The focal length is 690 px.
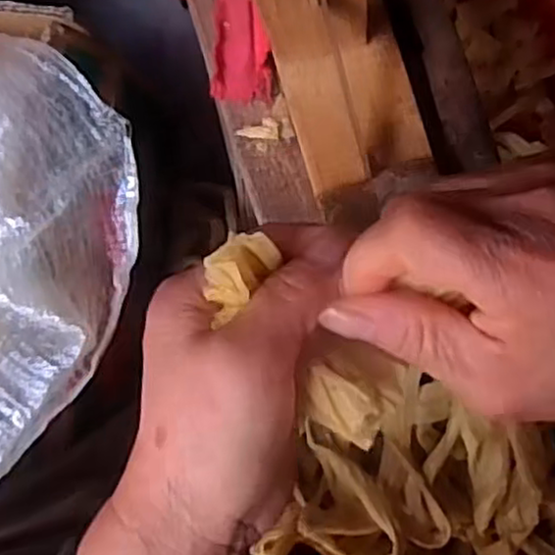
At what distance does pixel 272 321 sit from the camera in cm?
22.4

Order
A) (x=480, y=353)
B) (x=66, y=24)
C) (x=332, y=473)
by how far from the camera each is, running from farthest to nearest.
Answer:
(x=332, y=473) > (x=66, y=24) > (x=480, y=353)

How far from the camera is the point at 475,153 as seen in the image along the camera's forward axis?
337 millimetres

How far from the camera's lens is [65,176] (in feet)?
1.405

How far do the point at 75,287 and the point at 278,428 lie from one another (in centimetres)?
23.4

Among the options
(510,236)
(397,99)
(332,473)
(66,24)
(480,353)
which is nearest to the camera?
(510,236)

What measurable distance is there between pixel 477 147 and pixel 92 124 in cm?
23.8

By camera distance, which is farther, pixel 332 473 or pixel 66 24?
pixel 332 473

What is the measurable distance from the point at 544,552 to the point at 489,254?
0.507 metres

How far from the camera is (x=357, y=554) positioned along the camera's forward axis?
1.931 feet

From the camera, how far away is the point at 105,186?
43.2cm

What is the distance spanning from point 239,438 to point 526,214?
0.358 feet

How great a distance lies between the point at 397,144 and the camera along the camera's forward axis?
1.051 ft

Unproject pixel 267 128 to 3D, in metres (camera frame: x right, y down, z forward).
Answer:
(-0.005, -0.075, 0.342)

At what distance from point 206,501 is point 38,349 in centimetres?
22.1

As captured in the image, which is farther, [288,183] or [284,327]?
[288,183]

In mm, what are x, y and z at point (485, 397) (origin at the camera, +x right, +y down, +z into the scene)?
(64, 36, 214)

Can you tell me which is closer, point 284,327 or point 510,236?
point 510,236

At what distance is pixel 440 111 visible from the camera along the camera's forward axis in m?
0.339

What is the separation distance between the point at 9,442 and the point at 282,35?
0.277 meters

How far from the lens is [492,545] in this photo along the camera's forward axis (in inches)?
22.64

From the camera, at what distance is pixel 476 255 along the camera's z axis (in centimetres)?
18.7

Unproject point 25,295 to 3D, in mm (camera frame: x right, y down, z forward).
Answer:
(-139, 8, 399)
